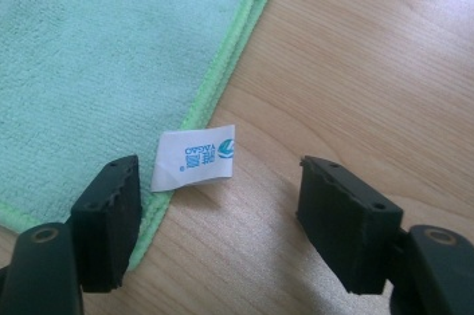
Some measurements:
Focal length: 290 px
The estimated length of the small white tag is 0.030 m.
